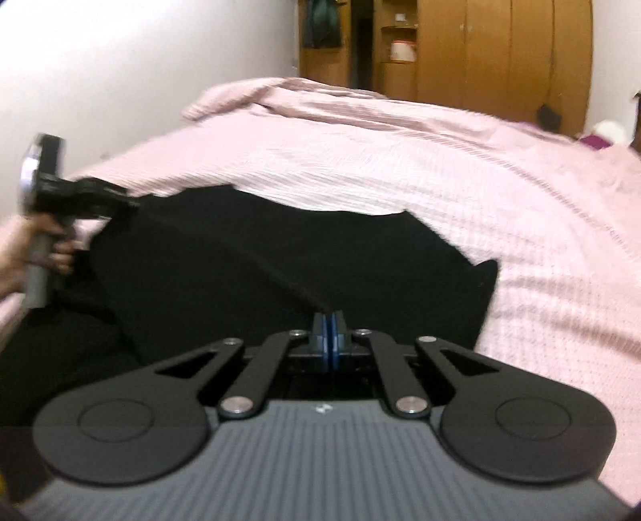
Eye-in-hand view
* **estimated 3D distance, the black garment at x=257, y=273 to the bed at x=461, y=168:** 17.7 inches
* **estimated 3D distance, point x=359, y=148 to point x=146, y=185:** 16.9 inches
* **farther-by the white pot at x=402, y=50 vs the bed at x=461, y=168:** 72.0 inches
* **depth to point x=394, y=161:** 21.0 inches
* **depth reading for the black garment at x=257, y=273:** 10.7 inches
* **the wooden wardrobe at x=501, y=52 depth:** 71.0 inches
* **Euclidean distance point x=394, y=161 to the white pot at x=402, y=50:** 103.1 inches
